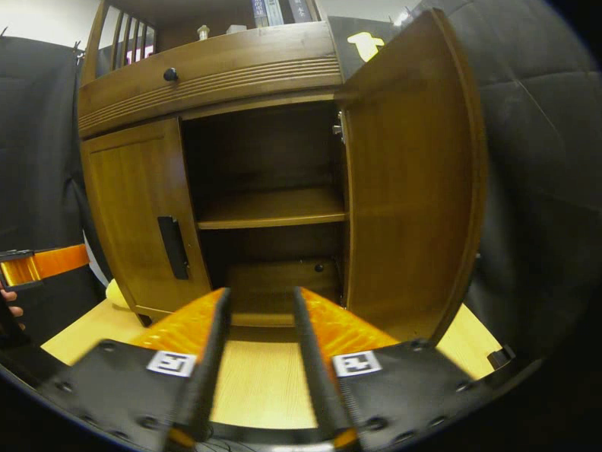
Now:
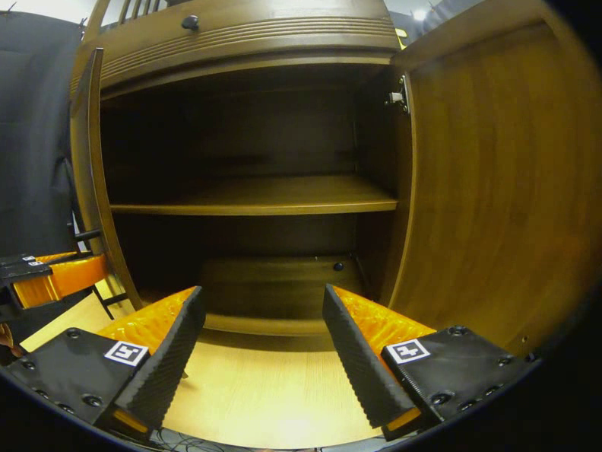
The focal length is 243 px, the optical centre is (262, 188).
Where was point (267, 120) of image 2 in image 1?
[251, 142]
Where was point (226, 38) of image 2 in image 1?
[201, 88]
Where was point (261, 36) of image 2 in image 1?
[227, 86]
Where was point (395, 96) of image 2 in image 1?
[336, 128]
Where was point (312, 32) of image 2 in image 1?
[267, 78]
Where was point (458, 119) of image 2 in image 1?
[373, 153]
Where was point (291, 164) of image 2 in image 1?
[273, 180]
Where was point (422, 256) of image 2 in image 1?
[364, 259]
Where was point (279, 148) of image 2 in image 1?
[262, 165]
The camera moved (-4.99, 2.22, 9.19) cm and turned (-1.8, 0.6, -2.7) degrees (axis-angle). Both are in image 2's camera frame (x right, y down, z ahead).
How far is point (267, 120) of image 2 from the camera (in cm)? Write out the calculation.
In image 1: (251, 142)
Lens distortion: too large to triangulate
Depth by eye ≈ 63.9 cm
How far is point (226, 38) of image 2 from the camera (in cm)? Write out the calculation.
In image 1: (201, 88)
Lens distortion: too large to triangulate
Depth by eye ≈ 26.5 cm
